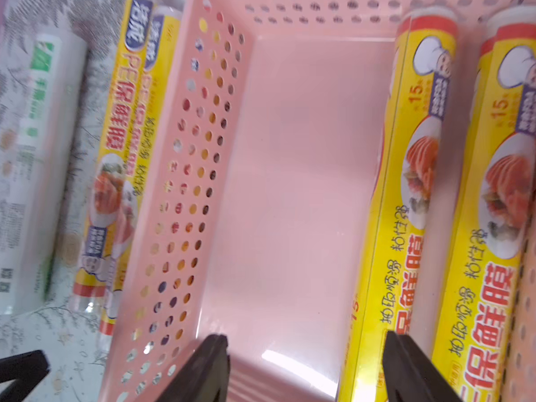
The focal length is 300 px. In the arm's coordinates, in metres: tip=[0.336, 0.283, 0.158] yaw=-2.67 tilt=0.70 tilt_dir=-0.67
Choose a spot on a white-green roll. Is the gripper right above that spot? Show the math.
White-green roll: pixel (29, 175)
Spot straight below the gripper: (362, 293)
Gap right in the image ≈ -0.358 m
Gap up in the image ≈ 0.096 m
Image right, in the arm's axes = (cos(yaw), sin(yaw)) = (cos(-2.67), sin(-2.67)) = (-0.891, -0.454)
Image up, in the arm's axes = (-sin(yaw), cos(yaw)) = (0.454, -0.891)
Move = gap right × image right + gap up × image up = -0.358 × (-0.891, -0.454) + 0.096 × (0.454, -0.891) = (0.363, 0.077) m
New position = tip + move = (0.336, 0.283) + (0.363, 0.077) = (0.699, 0.360) m
Length of the move = √(0.363² + 0.077²) = 0.371 m
Lined up (within 0.02 m)? 0.371 ≥ 0.02, so no
